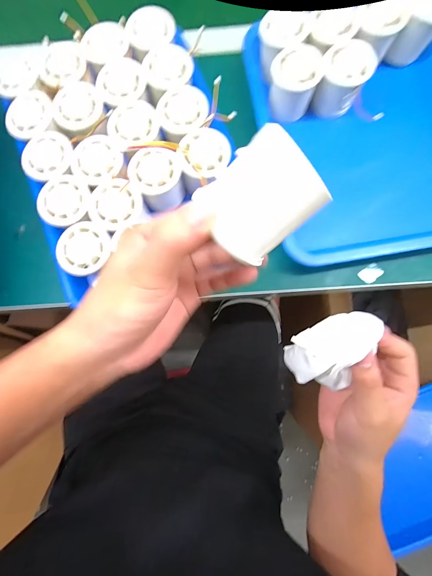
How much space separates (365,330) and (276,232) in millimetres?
138

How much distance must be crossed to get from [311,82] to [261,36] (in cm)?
8.9

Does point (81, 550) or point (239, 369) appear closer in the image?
point (81, 550)

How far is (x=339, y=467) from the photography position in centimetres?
26.6

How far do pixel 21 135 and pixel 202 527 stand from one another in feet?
1.63

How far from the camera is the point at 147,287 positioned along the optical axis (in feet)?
0.47

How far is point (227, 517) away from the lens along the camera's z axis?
31.6 centimetres

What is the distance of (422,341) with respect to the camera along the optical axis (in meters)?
0.72

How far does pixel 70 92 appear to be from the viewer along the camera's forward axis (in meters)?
0.31

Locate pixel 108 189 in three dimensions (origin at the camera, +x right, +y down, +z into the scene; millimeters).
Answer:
(-119, -109, 291)

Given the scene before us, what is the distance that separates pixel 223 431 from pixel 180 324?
0.30 m

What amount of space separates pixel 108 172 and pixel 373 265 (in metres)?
0.33

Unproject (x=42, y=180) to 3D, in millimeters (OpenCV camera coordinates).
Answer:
(-196, -122, 298)

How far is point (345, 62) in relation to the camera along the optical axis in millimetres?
304

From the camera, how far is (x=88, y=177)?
297 mm

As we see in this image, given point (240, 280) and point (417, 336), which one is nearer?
point (240, 280)

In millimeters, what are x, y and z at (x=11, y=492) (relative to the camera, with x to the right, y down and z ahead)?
(-430, 429, 552)

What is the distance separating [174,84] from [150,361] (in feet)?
1.03

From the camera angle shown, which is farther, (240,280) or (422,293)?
(422,293)

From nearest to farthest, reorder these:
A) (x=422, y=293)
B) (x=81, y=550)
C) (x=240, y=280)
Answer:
(x=240, y=280) < (x=81, y=550) < (x=422, y=293)

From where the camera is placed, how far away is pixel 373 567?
277 mm

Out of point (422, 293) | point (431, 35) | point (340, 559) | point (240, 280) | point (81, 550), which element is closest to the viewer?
point (240, 280)

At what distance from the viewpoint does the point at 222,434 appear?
16.66 inches
